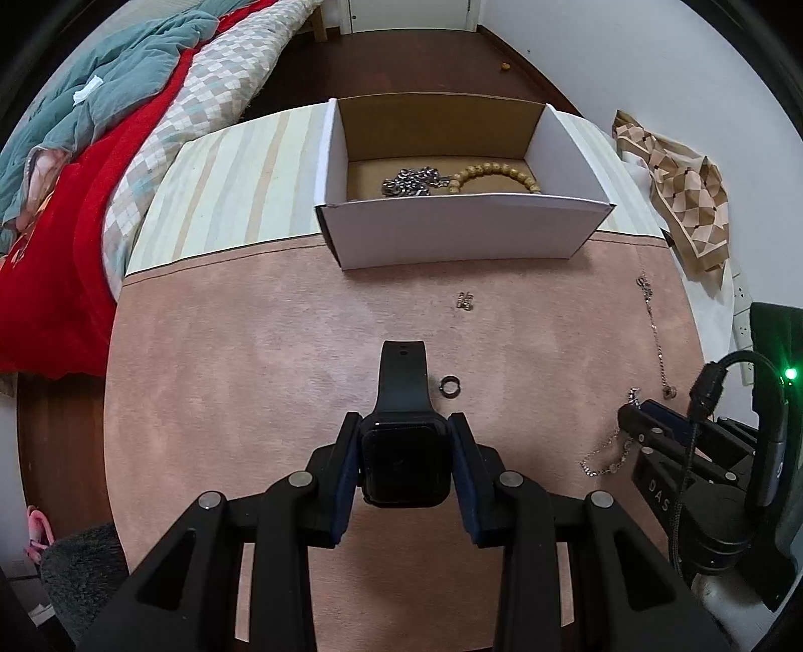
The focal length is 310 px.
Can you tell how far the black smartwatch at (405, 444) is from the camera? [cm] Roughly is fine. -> I'd say 10 cm.
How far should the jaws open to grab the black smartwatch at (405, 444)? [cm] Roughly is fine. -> I'd put it at 3 cm.
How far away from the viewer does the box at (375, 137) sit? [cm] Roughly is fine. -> It's roughly 22 cm from the lens.
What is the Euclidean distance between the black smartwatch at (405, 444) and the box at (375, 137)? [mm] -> I get 239 mm.
